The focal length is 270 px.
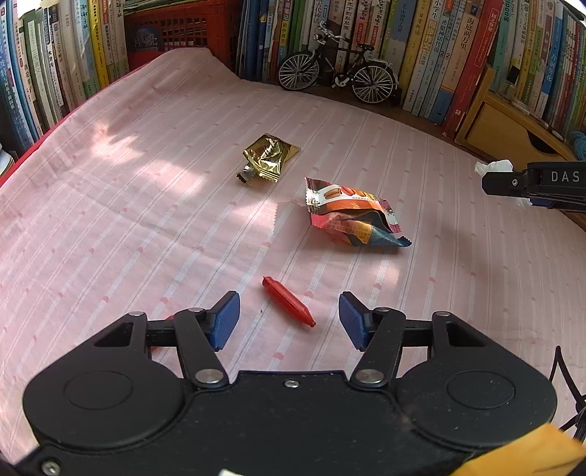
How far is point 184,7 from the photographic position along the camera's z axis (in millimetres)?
283

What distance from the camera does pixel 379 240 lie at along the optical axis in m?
0.201

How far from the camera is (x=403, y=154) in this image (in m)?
0.297

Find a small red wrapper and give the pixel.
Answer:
(288,302)

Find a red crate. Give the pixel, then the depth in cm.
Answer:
[179, 33], 33.5 cm

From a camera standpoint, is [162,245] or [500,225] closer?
[162,245]

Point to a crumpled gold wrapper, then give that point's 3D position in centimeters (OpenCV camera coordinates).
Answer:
(269, 157), at (-2.0, -6.6, 23.9)

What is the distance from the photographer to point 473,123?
1.013 ft

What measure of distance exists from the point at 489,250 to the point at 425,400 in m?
0.247

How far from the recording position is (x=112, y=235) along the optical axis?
7.85 inches

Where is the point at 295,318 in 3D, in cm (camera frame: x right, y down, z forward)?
(0.3, 5.8, 17.6)

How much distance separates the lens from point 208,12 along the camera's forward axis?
29.2cm

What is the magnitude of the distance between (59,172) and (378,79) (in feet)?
1.448

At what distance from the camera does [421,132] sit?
1.092 ft

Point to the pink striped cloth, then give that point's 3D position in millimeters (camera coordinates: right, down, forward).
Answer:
(128, 227), at (-140, -3, 206)

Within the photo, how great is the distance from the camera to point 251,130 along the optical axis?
295 mm

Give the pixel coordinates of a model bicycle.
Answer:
(337, 77)

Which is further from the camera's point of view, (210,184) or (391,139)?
(391,139)

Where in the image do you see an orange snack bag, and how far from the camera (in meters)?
(353, 214), 0.195 meters

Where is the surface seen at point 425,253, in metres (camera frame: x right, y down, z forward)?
(0.116, 0.019, 0.216)

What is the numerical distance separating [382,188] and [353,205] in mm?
78

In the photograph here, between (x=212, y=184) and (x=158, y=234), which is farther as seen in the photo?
(x=212, y=184)
